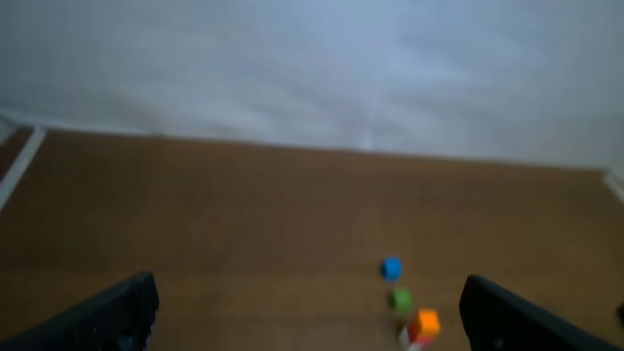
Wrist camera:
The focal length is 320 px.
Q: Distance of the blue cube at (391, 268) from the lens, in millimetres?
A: Roughly 579 millimetres.
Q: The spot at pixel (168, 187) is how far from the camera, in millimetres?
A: Roughly 668 millimetres.
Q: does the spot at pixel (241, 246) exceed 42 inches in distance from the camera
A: No.
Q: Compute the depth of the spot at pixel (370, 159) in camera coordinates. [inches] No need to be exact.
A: Roughly 34 inches.
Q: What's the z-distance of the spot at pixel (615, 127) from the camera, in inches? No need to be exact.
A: Roughly 34 inches.
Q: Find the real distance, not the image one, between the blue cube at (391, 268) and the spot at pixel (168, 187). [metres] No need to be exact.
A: Roughly 0.48 metres.
